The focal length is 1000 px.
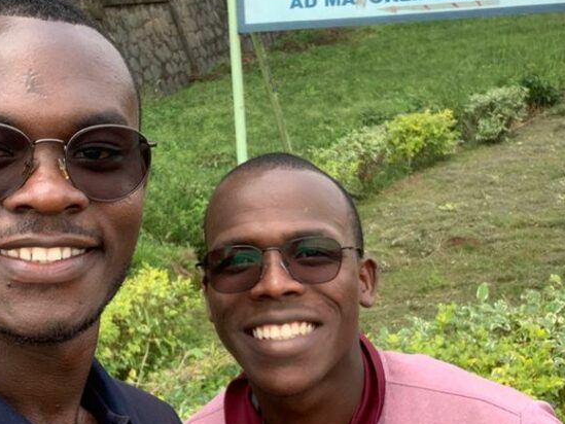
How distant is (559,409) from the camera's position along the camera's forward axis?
3241mm

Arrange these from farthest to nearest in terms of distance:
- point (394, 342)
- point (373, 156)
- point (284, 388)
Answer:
point (373, 156) → point (394, 342) → point (284, 388)

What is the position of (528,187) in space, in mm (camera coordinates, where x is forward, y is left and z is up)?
(8437, -2067, 205)

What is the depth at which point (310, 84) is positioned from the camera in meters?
14.5

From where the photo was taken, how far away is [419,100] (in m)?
12.0

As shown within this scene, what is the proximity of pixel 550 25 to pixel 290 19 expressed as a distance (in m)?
13.1

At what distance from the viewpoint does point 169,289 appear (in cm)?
532

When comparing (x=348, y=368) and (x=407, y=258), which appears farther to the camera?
(x=407, y=258)

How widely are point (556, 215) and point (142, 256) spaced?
3.18m

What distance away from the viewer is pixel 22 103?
4.07 ft

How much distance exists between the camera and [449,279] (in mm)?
6200

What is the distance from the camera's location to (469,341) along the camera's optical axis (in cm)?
345

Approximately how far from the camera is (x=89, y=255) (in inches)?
50.8

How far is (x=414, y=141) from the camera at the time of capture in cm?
965

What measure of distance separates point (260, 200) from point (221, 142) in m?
8.28

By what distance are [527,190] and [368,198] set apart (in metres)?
1.34

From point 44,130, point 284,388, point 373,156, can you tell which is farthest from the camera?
point 373,156

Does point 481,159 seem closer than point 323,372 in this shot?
No

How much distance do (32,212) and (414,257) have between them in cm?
562

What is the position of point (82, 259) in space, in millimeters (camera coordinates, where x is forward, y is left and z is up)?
(1281, 258, -62)

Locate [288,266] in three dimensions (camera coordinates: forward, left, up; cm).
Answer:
(185, -1, -10)

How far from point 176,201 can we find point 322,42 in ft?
38.1

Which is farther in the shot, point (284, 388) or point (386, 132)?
point (386, 132)
